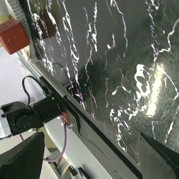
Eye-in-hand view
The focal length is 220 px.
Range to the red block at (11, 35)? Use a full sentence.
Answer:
The camera is separated from the red block at (11, 35) by 48.8 centimetres.
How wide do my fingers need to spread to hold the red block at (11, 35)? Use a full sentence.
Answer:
The physical width of the red block at (11, 35) comes out to 6.0 centimetres.
